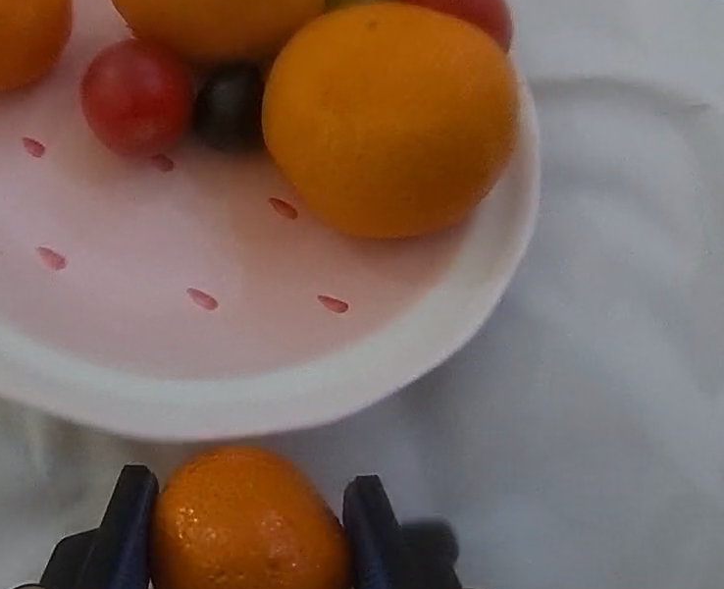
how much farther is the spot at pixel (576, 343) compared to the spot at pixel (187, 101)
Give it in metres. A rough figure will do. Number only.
0.03
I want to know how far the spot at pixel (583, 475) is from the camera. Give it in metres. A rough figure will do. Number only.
0.16
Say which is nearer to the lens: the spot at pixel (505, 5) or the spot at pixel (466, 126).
spot at pixel (466, 126)
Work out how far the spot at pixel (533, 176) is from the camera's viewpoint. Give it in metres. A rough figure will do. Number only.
0.16
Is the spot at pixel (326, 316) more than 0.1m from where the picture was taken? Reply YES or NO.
YES
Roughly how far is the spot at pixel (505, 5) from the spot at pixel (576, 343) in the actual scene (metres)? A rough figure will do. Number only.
0.10
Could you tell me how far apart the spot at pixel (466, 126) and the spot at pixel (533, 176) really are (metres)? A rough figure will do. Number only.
0.04
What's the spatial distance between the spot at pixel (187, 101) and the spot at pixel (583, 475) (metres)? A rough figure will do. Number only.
0.15
